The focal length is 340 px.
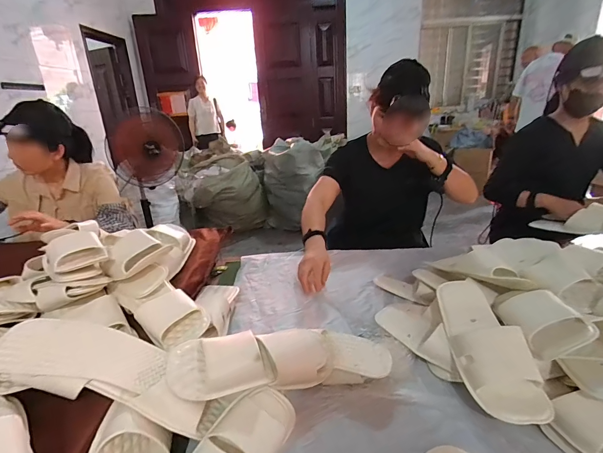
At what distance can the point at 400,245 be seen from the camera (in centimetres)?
153.1

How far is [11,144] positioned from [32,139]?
60 millimetres

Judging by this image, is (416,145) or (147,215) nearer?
(416,145)

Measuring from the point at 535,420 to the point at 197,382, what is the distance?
0.51 meters

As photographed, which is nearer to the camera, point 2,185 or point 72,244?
point 72,244

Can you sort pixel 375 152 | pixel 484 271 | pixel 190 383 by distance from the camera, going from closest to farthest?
pixel 190 383 < pixel 484 271 < pixel 375 152

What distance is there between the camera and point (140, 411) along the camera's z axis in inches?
19.07

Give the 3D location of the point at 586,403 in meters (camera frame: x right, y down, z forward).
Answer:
(0.422, 0.262, 0.498)

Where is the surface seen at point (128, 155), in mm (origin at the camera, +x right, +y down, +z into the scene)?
(-1203, -495, 2343)

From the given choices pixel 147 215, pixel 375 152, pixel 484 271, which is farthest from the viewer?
pixel 147 215

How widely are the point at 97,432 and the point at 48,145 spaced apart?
3.559 ft

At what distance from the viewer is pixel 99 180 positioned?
4.284 feet

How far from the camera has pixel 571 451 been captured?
489 mm

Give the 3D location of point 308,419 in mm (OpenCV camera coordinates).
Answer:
(12, 320, 559)

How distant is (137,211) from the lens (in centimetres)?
245.6

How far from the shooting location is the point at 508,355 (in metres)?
0.56

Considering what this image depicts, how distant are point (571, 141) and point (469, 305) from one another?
1.26m

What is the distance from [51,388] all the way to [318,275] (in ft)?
1.77

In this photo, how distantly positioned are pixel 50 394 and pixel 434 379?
627mm

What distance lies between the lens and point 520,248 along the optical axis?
0.83 m

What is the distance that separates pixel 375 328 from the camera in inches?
28.88

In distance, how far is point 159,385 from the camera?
513mm

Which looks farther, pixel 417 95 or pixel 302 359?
pixel 417 95
